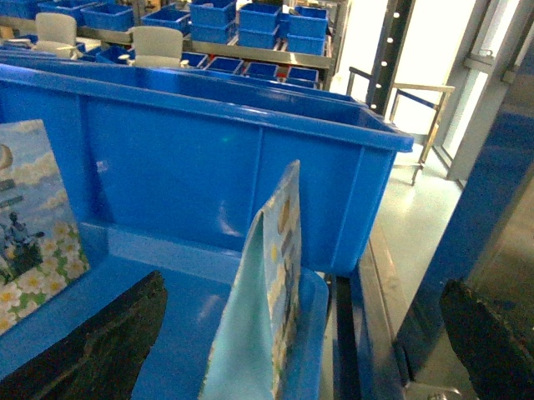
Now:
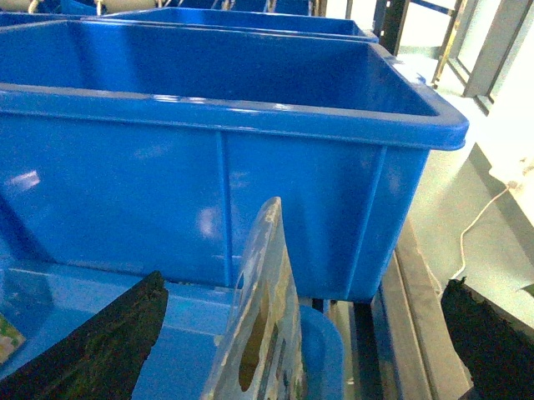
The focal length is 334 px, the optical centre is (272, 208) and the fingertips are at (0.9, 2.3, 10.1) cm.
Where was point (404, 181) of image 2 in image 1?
[376, 172]
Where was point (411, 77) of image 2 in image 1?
[386, 121]
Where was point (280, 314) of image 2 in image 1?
[293, 228]
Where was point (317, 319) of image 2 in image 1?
[310, 274]
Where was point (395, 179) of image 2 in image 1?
[370, 171]
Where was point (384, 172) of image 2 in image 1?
[362, 164]
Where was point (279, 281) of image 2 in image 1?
[295, 204]
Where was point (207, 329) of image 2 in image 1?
[224, 278]
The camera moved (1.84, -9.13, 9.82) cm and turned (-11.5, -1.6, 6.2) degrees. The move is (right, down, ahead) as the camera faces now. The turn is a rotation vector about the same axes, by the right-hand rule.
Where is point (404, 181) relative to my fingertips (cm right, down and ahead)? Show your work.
Same point in image 1: (376, 172)
Lens distortion: small
Corrected for the turn = (376, 172) rotated by (11.5, 1.6, -6.2) degrees = (383, 89)
Disparity in y = 89 - 181 = -92 px
Pixels from centre = 89 - 208 = -119 px
Depth = (focal length * move down - pixels from centre * move ahead) / disparity = (334 * (-9.13) - (-119) * 9.82) / (-92) = (-3049.42 - (-1168.58)) / (-92) = -1880.84 / (-92) = 20.4 cm
Right of the camera = (x - centre x) * depth / focal length = (404 - 272) * 20.4 / 334 = 8.1 cm
Down from the camera = (y - centre y) * depth / focal length = (181 - 208) * 20.4 / 334 = -1.6 cm
From the fingertips = (right, down, depth) - fingertips = (8.1, -1.6, 20.4) - (0.9, 2.3, 10.1) = (7.2, -3.9, 10.3) cm
Between the fingers? no
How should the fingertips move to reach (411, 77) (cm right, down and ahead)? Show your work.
Same point in image 1: (386, 121)
Lens distortion: small
Corrected for the turn = (386, 121) rotated by (11.5, 1.6, -6.2) degrees = (392, 29)
Disparity in y = 29 - 77 = -48 px
Pixels from centre = 29 - 208 = -179 px
Depth = (focal length * move down - pixels from centre * move ahead) / disparity = (334 * (-9.13) - (-179) * 9.82) / (-48) = (-3049.42 - (-1757.78)) / (-48) = -1291.64 / (-48) = 26.9 cm
Right of the camera = (x - centre x) * depth / focal length = (411 - 272) * 26.9 / 334 = 11.2 cm
Down from the camera = (y - centre y) * depth / focal length = (77 - 208) * 26.9 / 334 = -10.6 cm
From the fingertips = (right, down, depth) - fingertips = (11.2, -10.6, 26.9) - (0.9, 2.3, 10.1) = (10.3, -12.9, 16.8) cm
Between the fingers? no
